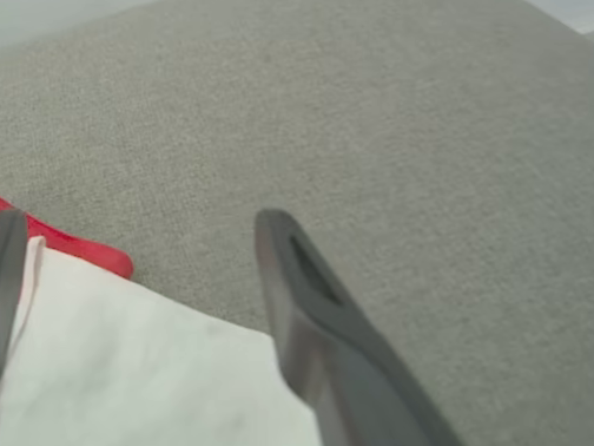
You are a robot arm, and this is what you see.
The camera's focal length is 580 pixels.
Q: Estimate the camera's range to the surface at (533,253). Use m.
A: around 0.25 m
Q: How far does the surface at (490,67) lie from the point of view of this shot? Use m.
A: around 0.33 m
Q: Let me know how far beyond the surface at (120,178) the surface at (57,19) sits along the viewing direction. Use m.
A: around 0.29 m
Q: Of the surface at (74,299) and the surface at (186,155), which sits deeper in the scene?
A: the surface at (186,155)
Q: What is the Euclidean distance between the surface at (490,67) and the surface at (186,155)? Use m.
A: around 0.17 m
Q: Tell me the distance from the viewpoint to the surface at (408,133). Use m.
A: around 0.29 m
Q: how far is it the surface at (57,19) to the surface at (408,133)
Use m.
A: around 0.43 m
